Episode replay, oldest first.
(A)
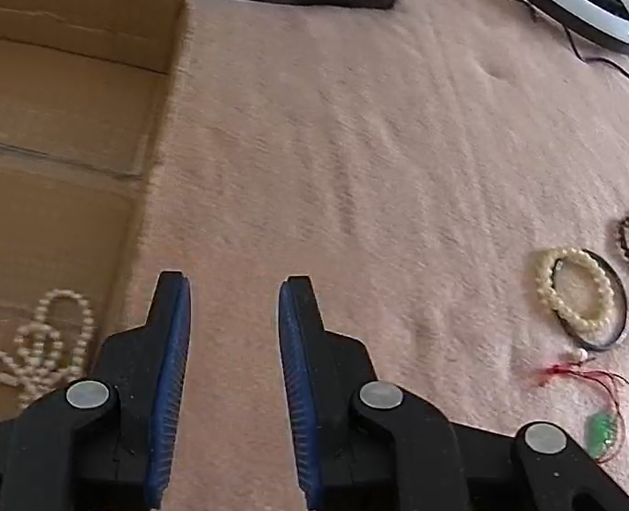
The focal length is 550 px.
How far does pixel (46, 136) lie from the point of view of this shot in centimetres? 24.9 centimeters.
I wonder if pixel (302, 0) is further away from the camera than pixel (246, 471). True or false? True.
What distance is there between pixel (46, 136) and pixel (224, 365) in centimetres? 14.6 centimeters.
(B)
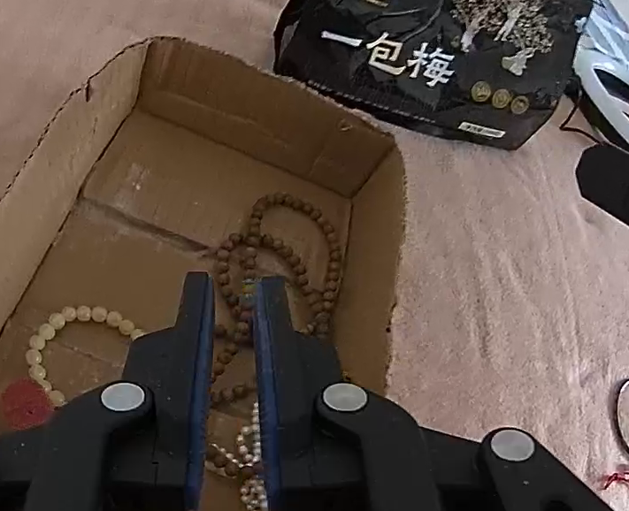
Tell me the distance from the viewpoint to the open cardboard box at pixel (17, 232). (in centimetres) 21.8 centimeters.
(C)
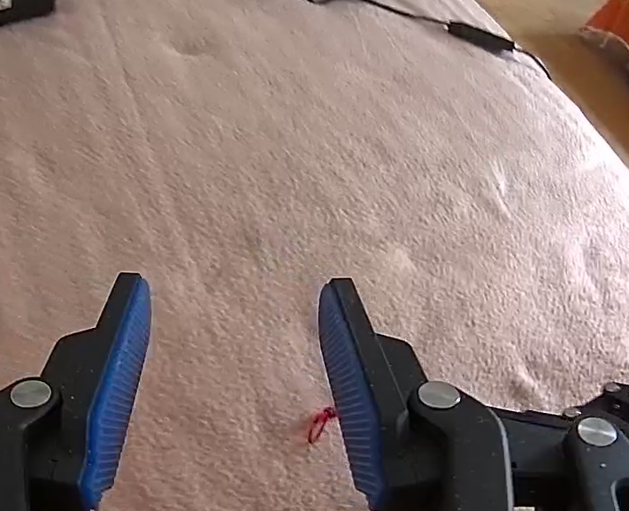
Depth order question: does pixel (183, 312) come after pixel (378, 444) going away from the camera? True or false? True.
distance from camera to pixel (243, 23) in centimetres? 36.3 centimeters.
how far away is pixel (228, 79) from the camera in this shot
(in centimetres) 32.3 centimeters.
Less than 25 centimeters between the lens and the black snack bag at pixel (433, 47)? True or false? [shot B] False.
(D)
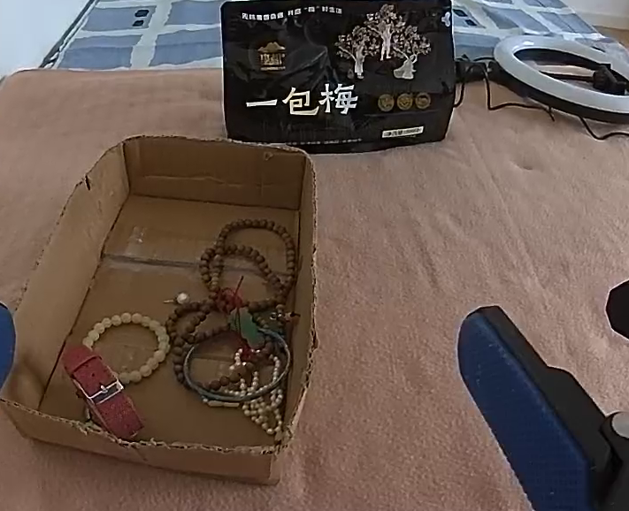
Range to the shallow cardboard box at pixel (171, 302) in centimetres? 38.9 centimeters.
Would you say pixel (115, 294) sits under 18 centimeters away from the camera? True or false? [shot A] False.
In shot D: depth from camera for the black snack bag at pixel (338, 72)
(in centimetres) 50.9 centimeters.
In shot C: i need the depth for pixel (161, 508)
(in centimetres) 18.2 centimeters.
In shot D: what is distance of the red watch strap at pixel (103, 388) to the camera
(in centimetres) 27.3 centimeters.
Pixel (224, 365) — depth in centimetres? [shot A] 23.7 centimeters.
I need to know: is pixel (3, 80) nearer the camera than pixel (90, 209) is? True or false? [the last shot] False.
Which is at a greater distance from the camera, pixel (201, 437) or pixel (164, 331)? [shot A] Pixel (201, 437).
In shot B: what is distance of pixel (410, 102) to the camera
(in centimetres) 40.5 centimeters.
